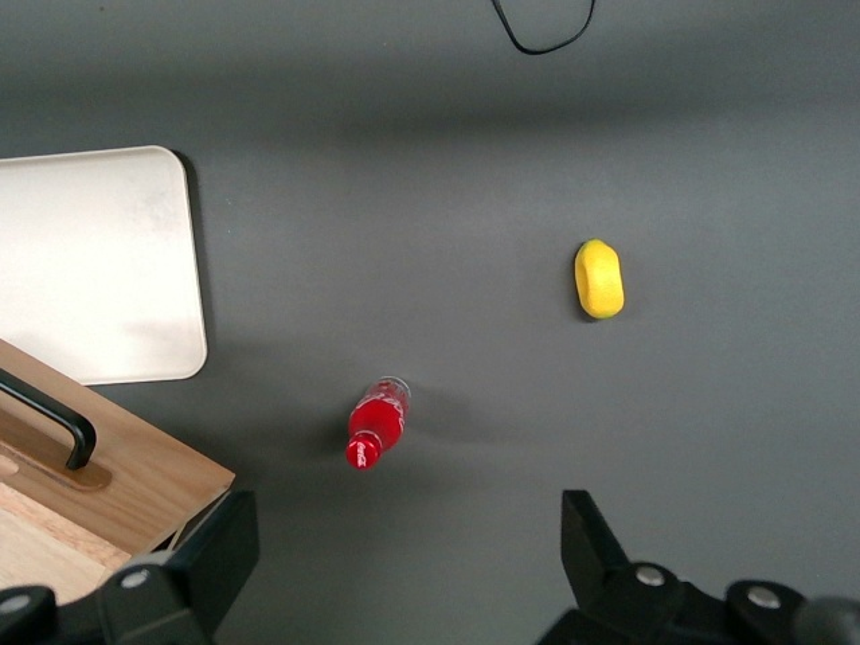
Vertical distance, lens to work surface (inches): 23.6
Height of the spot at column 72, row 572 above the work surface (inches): 11.6
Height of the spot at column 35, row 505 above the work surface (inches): 12.1
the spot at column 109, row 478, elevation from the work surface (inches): 10.2
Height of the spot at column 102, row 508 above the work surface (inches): 11.2
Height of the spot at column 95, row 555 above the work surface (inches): 12.1
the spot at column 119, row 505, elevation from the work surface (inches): 10.8
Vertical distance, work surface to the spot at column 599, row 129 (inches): 0.0
